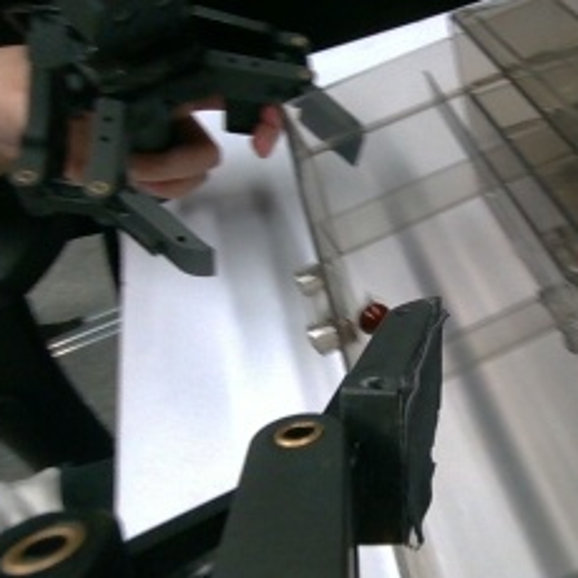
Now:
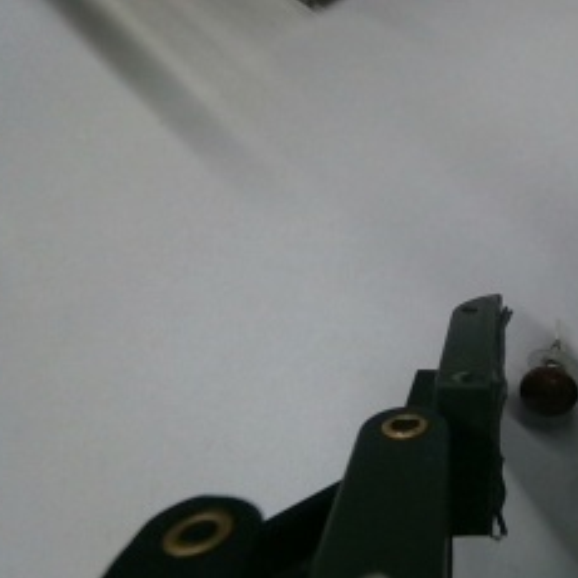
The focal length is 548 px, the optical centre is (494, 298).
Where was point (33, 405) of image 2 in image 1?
out of view
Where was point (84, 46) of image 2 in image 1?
[520, 535]
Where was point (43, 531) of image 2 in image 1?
out of view
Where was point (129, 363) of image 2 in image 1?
out of view
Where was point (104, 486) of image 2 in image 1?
out of view
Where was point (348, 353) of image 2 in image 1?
out of view
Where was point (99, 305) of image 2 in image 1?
out of view
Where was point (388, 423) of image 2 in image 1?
on the gripper
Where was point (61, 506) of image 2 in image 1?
out of view
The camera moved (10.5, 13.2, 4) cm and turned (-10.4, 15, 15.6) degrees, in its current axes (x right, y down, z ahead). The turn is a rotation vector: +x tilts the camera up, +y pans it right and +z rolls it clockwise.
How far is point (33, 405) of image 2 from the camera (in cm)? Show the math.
Same point in image 1: out of view, so can't triangulate
Estimated depth ≈ 11.9 cm
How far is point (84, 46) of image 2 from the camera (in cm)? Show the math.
Same point in image 1: (520, 535)
Lens distortion: small
Without the rotation = (520, 535) rotated by (10.4, -15, -15.6) degrees = (426, 431)
Shift in y = 431 - 46 = 385 px
Pixels from centre = 431 - 298 = 133 px
Depth = (focal length × move down - pixels from centre × move ahead) / shift = (548 × 13.2 - 133 × 4) / 385 = (7233.6 - 532) / 385 = 6701.6 / 385 = 17.4 cm
